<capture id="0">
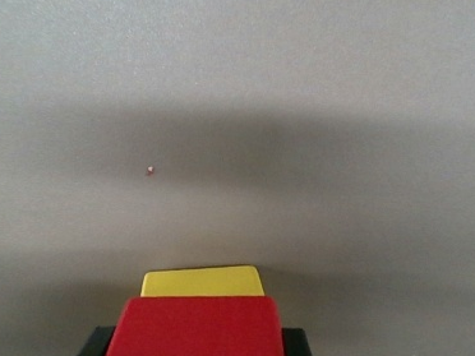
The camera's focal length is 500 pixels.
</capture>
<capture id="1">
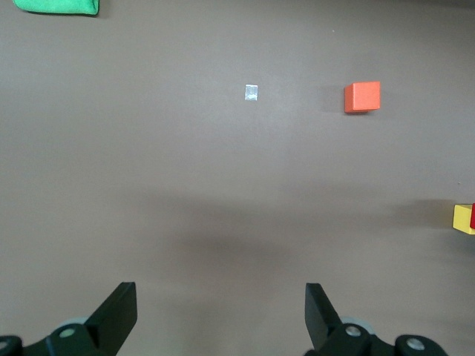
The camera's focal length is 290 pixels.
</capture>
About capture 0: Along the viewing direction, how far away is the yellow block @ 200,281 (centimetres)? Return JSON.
{"result_cm": 21.2}
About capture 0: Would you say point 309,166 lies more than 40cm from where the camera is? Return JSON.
{"result": false}
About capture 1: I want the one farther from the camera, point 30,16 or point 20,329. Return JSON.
{"result": "point 20,329"}
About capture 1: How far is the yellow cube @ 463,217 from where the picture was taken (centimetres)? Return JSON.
{"result_cm": 56.7}
